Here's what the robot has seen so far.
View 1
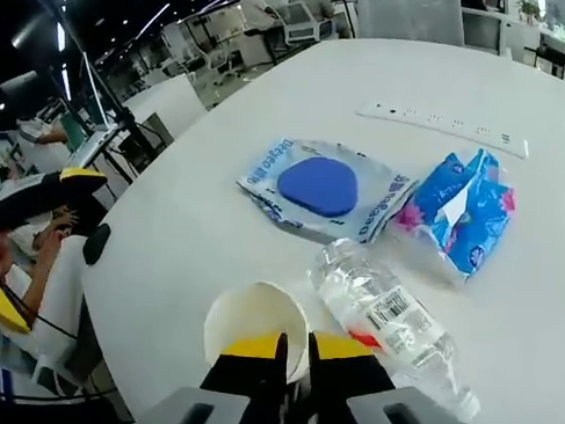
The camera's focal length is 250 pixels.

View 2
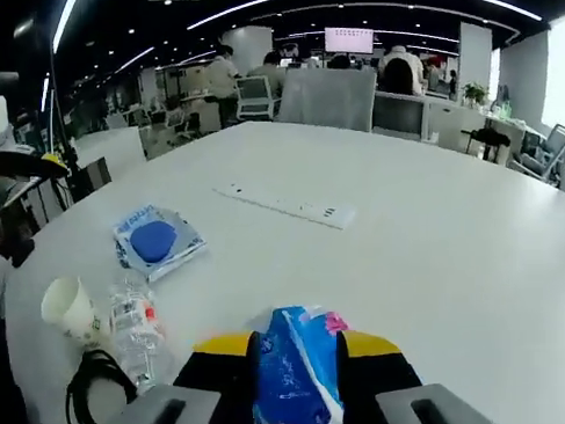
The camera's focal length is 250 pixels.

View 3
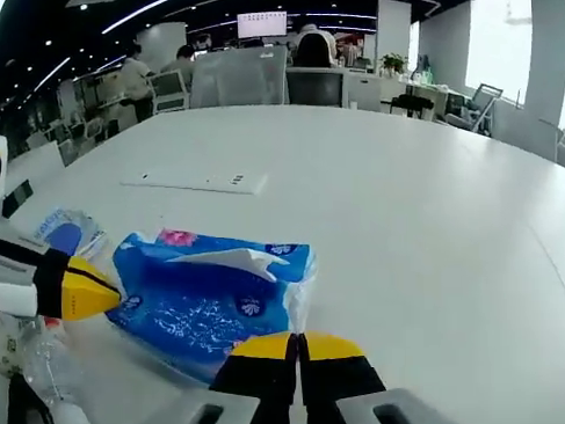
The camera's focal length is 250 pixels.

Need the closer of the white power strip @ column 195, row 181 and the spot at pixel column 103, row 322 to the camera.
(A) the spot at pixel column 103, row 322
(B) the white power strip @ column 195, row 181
A
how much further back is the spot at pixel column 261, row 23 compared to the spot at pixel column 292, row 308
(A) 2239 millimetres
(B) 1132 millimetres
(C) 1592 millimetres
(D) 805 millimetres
A
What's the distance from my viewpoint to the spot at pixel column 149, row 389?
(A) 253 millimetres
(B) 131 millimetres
B
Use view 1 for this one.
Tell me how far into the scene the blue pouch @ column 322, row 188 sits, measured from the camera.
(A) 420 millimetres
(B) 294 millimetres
B
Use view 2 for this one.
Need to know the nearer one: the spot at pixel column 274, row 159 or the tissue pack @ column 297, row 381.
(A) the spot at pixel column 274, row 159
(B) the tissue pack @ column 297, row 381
B
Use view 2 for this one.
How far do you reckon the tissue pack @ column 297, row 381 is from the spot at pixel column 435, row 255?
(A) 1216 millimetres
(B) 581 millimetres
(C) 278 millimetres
C
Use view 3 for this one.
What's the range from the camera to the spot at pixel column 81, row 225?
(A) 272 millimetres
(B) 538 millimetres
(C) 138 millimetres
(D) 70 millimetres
A
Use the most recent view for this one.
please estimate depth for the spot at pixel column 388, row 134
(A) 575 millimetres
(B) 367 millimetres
A
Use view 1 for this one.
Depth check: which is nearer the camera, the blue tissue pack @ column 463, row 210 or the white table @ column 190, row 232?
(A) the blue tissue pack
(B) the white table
A
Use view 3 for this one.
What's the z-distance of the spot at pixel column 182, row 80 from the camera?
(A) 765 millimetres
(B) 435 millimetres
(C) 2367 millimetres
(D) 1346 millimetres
C
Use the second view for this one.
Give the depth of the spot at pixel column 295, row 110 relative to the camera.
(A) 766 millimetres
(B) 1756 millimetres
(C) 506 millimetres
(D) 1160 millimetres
D
